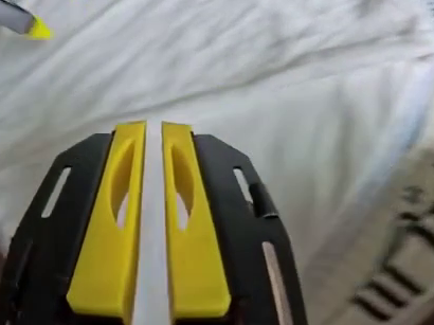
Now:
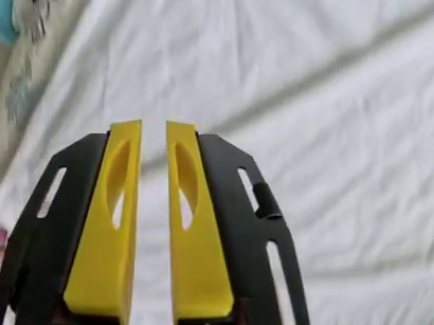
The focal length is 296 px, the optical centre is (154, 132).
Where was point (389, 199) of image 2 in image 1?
[138, 50]
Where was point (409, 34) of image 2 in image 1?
out of view
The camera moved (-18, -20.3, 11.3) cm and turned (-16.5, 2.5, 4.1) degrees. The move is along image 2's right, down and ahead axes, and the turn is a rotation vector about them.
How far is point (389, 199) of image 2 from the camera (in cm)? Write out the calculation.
In image 1: (138, 50)
Lens distortion: too large to triangulate
Depth ≈ 14.5 cm
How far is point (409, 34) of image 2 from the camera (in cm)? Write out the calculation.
In image 1: out of view, so can't triangulate
Depth ≈ 13.6 cm
